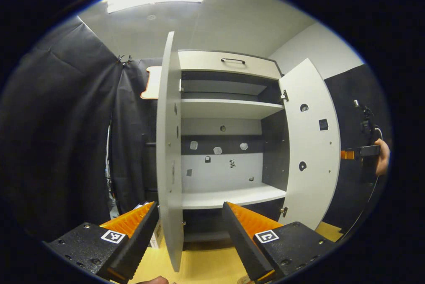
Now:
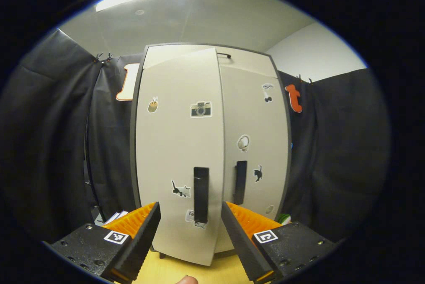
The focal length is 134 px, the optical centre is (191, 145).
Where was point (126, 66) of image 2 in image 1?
[148, 69]
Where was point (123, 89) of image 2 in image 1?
[147, 89]
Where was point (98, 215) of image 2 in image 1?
[113, 209]
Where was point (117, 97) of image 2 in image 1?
[142, 96]
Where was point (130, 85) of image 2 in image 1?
[154, 85]
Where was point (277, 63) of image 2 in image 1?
[281, 67]
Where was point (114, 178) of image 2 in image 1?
[136, 172]
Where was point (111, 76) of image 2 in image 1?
[133, 77]
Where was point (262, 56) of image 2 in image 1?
[268, 61]
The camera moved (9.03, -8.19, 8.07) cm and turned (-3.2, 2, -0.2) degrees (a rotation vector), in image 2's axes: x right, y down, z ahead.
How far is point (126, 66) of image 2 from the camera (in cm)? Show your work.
Same point in image 1: (148, 69)
Lens distortion: too large to triangulate
Depth by eye ≈ 66.7 cm
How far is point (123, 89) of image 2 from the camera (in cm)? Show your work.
Same point in image 1: (147, 89)
Lens distortion: too large to triangulate
Depth by eye ≈ 67.3 cm
